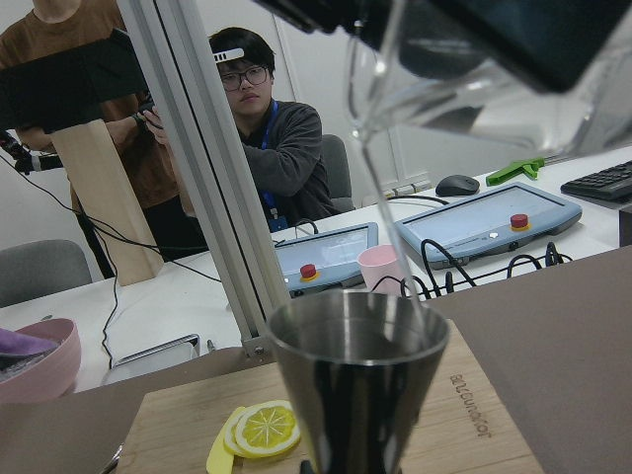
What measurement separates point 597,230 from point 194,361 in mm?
691

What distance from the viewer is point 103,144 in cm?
106.5

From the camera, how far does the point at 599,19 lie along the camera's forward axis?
11.1 centimetres

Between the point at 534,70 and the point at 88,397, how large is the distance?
0.576m

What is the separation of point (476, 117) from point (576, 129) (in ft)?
0.098

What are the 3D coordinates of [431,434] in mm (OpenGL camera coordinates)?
(85, -145, -340)

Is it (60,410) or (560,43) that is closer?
(560,43)

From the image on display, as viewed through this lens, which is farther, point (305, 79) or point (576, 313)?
point (305, 79)

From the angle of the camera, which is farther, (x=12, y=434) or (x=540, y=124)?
(x=12, y=434)

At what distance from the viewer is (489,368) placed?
1.342 ft

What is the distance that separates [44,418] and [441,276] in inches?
23.50

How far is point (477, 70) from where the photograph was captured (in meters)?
0.124

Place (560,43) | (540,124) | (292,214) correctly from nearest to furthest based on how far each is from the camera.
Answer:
(560,43) → (540,124) → (292,214)

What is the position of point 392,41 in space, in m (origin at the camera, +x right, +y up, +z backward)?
(0.022, 0.058, -0.134)

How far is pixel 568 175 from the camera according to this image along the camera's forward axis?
3.399 feet

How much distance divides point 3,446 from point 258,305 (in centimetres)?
31.4

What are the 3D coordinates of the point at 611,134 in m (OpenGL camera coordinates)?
(0.095, 0.034, -0.148)

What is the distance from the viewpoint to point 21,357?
738mm

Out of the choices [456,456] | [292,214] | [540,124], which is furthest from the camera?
[292,214]

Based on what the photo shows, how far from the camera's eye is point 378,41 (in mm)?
139

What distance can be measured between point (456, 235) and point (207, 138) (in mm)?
559

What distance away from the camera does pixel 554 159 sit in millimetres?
1144

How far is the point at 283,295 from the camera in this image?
1.628 ft
